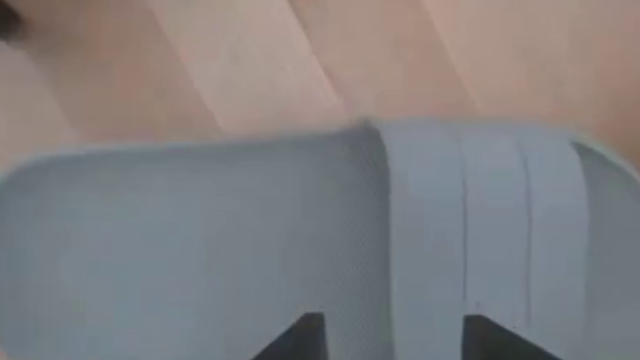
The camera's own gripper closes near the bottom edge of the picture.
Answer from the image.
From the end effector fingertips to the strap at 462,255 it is 0.055 m.
